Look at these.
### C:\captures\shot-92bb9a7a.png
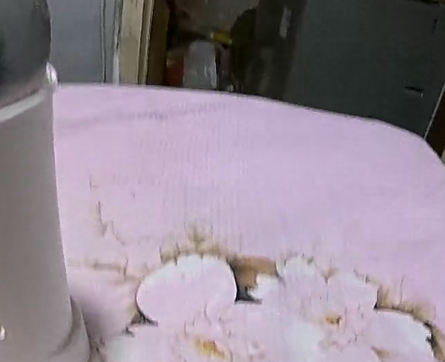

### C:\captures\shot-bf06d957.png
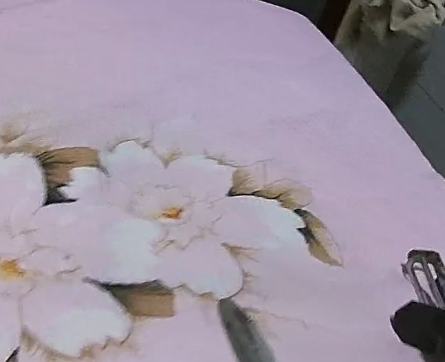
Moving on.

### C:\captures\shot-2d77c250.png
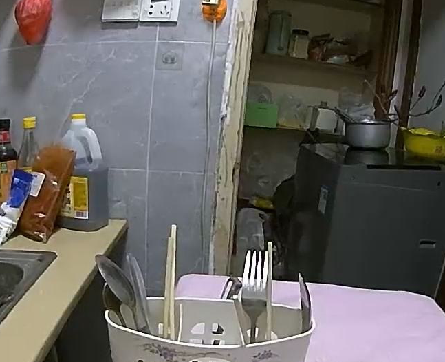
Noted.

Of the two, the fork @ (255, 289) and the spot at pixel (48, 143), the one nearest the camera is the fork @ (255, 289).
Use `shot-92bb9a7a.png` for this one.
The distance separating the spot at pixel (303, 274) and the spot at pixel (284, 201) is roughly 2.9 inches.
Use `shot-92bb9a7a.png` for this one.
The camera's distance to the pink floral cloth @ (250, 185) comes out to 12.3 inches.
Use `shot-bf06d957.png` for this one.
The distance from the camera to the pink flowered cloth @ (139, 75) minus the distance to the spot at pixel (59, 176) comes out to 3.1 inches.
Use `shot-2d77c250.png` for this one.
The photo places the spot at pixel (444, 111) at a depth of 63.0 inches.
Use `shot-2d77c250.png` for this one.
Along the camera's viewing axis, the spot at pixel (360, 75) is 87.6 inches out.
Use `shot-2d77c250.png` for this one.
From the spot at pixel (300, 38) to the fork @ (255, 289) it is 79.5 inches.
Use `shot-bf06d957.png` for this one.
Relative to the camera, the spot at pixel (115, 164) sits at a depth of 7.6 inches.
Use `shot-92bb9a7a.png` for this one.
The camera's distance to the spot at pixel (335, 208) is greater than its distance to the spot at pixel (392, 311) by 3.2 inches.
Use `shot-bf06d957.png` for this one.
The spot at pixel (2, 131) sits 7.7 inches from the camera.
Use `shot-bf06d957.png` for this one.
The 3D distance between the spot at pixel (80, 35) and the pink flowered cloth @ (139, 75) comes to 2.8 inches.
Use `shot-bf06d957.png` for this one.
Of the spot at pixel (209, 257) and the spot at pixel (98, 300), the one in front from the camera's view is the spot at pixel (98, 300).
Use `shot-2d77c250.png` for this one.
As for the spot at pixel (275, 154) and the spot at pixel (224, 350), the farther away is the spot at pixel (275, 154).
